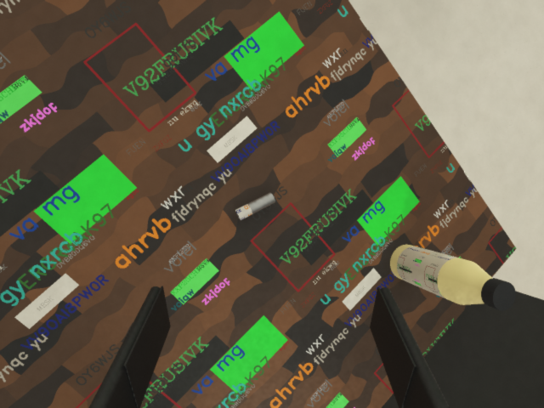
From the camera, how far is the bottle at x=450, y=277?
The depth at the bottle at x=450, y=277 is 13.7 in.
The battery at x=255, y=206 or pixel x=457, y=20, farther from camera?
Measured from the camera, the farther of the battery at x=255, y=206 and pixel x=457, y=20 is pixel x=457, y=20.
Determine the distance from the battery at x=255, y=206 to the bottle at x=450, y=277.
The distance separating the battery at x=255, y=206 and the bottle at x=450, y=277 is roughly 9.4 in.
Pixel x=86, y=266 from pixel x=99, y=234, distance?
In the real scene, pixel x=86, y=266 and pixel x=99, y=234 are separated by 1.5 in, point to point.
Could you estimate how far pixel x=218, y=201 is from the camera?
Seen from the camera, pixel x=218, y=201 lies at a depth of 15.0 in.
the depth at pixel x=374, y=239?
The estimated depth of pixel x=374, y=239 from the camera is 17.3 in.
